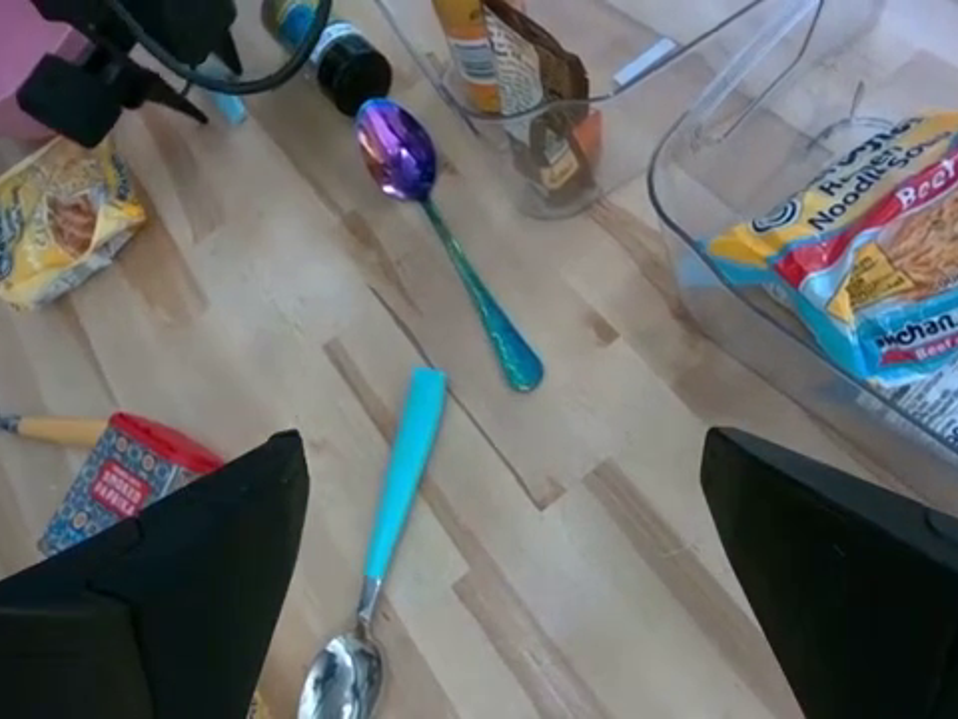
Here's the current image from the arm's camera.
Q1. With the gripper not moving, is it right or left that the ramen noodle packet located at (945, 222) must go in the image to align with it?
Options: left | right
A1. left

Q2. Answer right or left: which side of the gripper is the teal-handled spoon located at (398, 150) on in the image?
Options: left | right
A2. left

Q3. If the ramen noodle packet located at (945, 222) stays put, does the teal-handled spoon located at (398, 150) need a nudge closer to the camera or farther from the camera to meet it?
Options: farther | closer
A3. closer

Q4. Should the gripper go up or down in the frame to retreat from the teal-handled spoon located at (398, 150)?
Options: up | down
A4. down

